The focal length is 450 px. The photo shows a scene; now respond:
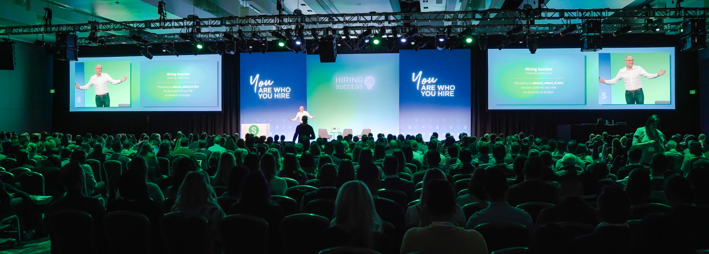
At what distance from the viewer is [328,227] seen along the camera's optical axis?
92.0 inches

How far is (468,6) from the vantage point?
44.7ft

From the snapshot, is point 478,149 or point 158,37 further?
point 158,37

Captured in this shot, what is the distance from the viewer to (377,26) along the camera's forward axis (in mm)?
14406

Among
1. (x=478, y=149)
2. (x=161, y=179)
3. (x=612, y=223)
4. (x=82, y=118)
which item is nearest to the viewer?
(x=612, y=223)

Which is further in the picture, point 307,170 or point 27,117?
point 27,117

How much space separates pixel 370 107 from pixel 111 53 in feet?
34.9

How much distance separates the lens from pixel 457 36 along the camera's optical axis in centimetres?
1352

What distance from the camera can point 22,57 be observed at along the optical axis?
17.6 m

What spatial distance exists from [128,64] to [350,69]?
8529 millimetres

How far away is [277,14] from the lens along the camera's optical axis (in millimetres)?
14320

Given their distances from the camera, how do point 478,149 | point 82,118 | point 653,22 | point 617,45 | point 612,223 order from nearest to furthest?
1. point 612,223
2. point 478,149
3. point 653,22
4. point 617,45
5. point 82,118

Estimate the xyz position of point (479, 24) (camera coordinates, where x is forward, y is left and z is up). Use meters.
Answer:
(14.86, -4.14, 3.39)

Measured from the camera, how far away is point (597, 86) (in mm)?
15367

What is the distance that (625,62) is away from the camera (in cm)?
1517

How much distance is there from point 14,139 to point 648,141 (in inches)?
528

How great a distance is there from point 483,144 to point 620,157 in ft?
5.86

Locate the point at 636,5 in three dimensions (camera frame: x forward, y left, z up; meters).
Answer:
(12.95, -8.12, 3.50)

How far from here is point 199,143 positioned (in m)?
8.08

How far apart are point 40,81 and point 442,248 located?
21110 mm

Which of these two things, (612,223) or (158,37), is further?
(158,37)

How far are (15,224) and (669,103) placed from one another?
57.9ft

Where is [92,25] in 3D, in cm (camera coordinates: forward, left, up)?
(1291, 752, 291)
